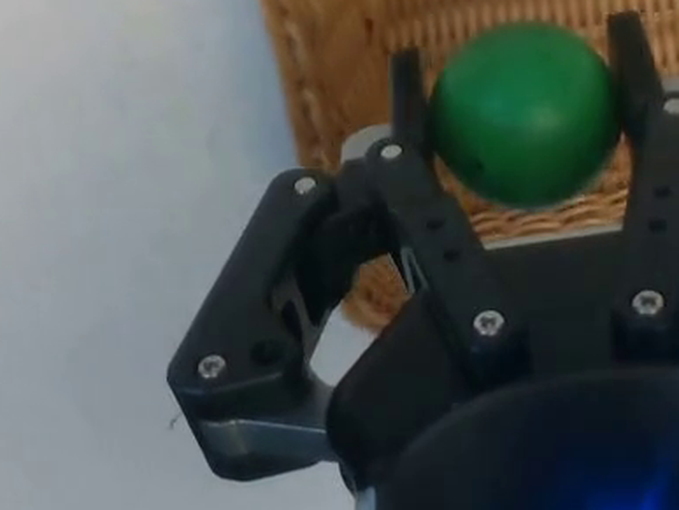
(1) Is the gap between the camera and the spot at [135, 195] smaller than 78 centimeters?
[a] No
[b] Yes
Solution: [b] Yes
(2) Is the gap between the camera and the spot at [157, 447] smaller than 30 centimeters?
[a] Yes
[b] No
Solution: [b] No
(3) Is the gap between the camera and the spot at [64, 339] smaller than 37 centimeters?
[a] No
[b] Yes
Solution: [a] No
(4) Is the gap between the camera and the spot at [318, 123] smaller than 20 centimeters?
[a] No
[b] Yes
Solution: [a] No
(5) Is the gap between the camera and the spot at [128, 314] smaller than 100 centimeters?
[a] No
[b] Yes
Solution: [b] Yes
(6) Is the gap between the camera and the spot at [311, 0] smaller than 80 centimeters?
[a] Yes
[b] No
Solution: [a] Yes
